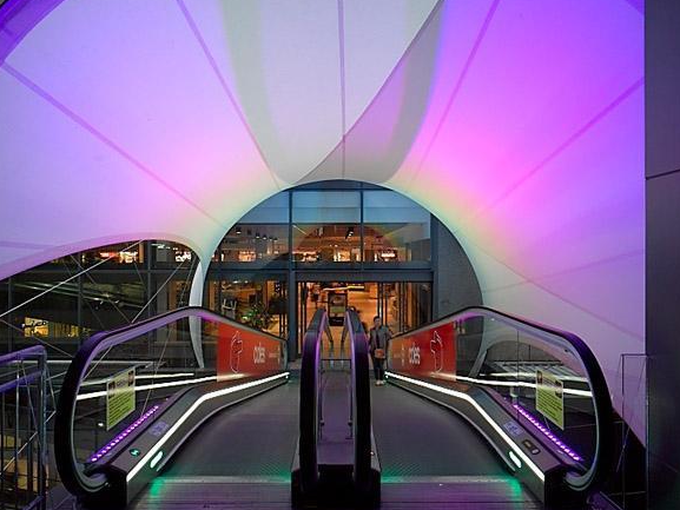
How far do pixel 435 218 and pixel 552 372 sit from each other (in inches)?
469

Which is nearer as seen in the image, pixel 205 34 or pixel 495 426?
pixel 495 426

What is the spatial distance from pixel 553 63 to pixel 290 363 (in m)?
11.1

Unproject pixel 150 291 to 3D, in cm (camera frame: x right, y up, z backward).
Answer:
(-529, -102, -1458)

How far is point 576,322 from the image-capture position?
7.67 meters

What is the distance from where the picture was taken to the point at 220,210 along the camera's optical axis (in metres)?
12.0

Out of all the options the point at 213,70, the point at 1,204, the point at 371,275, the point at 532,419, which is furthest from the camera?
the point at 371,275

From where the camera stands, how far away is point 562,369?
394 cm

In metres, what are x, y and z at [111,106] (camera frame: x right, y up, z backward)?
(-2.84, 1.84, -6.46)

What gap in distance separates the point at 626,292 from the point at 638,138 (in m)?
1.76

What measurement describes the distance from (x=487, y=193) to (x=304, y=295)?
22.9 ft

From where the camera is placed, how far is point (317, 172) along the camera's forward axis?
40.4 ft

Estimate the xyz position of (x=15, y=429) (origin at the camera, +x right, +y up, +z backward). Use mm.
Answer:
(-1785, -960, -2877)

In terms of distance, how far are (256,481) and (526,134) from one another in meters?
6.19

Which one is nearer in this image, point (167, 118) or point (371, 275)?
point (167, 118)

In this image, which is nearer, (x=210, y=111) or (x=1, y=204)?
(x=1, y=204)

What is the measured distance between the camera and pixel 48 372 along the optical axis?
3517 millimetres

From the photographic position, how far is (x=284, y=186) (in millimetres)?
13132

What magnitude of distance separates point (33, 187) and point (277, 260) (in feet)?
30.7

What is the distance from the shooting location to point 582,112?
6345mm

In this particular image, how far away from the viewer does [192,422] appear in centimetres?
496

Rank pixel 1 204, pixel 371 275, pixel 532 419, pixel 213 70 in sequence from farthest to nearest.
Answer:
1. pixel 371 275
2. pixel 213 70
3. pixel 1 204
4. pixel 532 419

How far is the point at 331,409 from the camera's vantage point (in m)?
4.95
